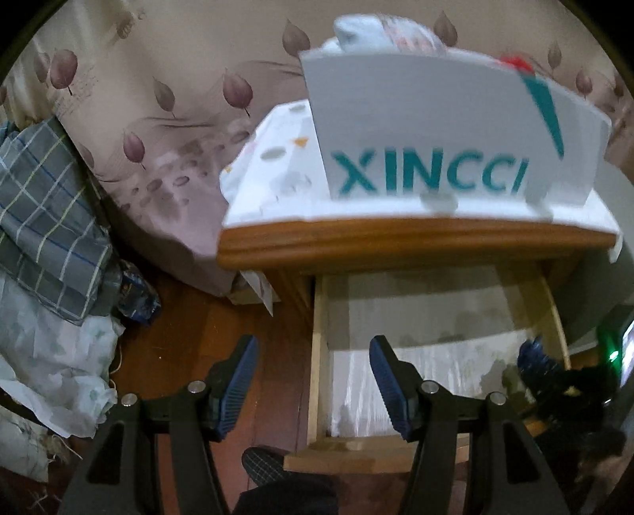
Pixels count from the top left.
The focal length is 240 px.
- estimated depth of the surface at <445, 145> (cm): 13
- point-to-point distance the surface at <215, 79>–the surface at <222, 91> (cm): 3
- camera range to the surface at <390, 118> (cm): 12
- camera-to-surface at <455, 86> distance (cm): 9
- depth reading for the surface at <180, 324> (cm): 75
- farther from lens, the surface at <215, 79> or the surface at <424, 202>: surface at <215, 79>
- the surface at <180, 324> to the surface at <390, 118> dist (cm): 85
- depth at the surface at <222, 91> (cm): 37
